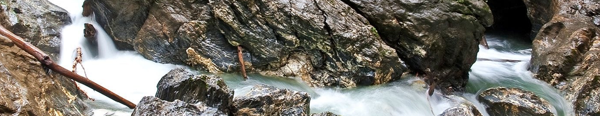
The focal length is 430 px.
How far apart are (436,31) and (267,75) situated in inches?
139

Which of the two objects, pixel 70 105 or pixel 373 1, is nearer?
pixel 70 105

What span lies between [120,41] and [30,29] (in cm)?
198

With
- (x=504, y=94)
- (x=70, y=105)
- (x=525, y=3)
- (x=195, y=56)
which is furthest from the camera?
(x=525, y=3)

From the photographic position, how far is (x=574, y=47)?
9.90 meters

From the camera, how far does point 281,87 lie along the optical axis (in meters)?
8.62

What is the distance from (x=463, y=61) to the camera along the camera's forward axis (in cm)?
933

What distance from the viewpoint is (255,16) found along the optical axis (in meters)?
8.83

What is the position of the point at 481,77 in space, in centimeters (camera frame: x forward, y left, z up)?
(1074, -434, -48)

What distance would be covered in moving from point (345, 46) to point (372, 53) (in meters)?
0.54

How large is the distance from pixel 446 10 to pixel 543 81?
3.34 m

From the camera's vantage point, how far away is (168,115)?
443 cm

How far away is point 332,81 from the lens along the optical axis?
9.02 meters

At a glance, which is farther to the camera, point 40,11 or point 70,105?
point 40,11

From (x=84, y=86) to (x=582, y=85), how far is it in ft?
29.1

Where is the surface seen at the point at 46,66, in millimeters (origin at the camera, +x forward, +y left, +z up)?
(5957, 3684, -119)

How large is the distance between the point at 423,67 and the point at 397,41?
0.81 meters

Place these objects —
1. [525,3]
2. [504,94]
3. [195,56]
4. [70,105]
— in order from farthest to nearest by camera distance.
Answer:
[525,3], [195,56], [504,94], [70,105]

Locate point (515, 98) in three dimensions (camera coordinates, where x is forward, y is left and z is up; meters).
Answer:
(7.48, -3.56, -0.67)

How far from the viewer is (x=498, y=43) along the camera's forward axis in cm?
1500

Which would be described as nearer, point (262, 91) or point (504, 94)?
point (262, 91)

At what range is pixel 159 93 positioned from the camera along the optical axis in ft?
20.0

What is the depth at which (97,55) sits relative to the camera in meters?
10.1
